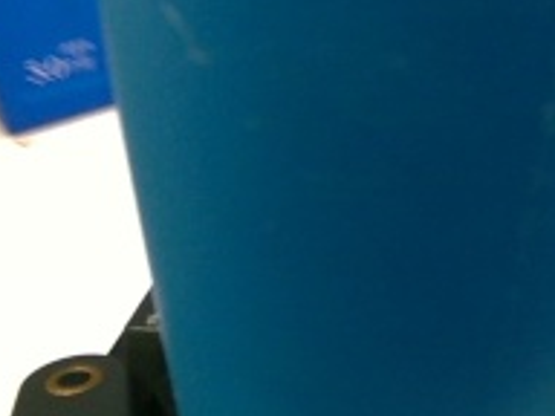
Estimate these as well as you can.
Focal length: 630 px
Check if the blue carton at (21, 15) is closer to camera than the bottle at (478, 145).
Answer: nope
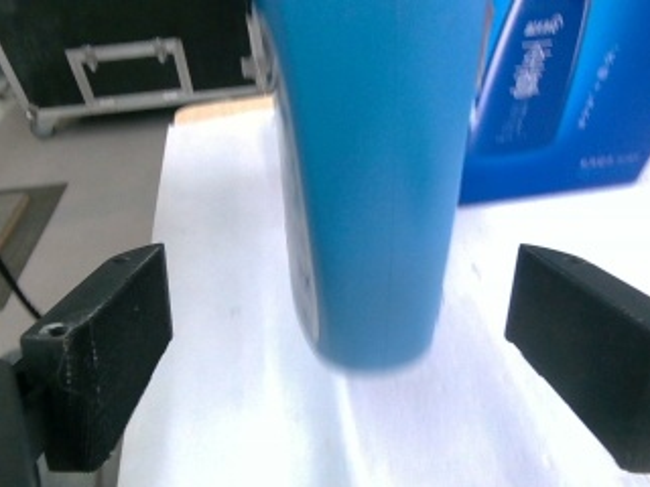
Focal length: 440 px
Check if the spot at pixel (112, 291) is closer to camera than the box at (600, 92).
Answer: yep
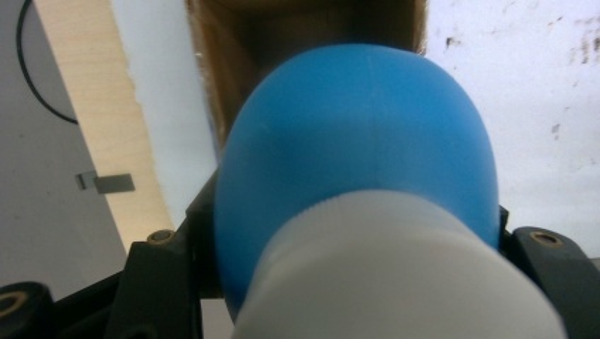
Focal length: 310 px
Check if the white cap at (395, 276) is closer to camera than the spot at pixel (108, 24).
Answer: yep
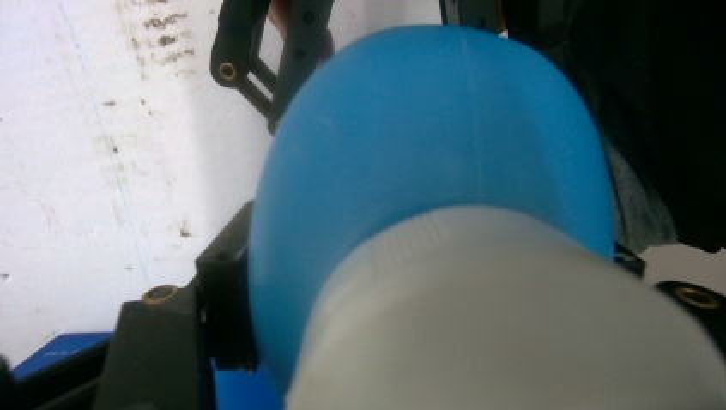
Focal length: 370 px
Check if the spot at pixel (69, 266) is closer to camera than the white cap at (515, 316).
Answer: nope
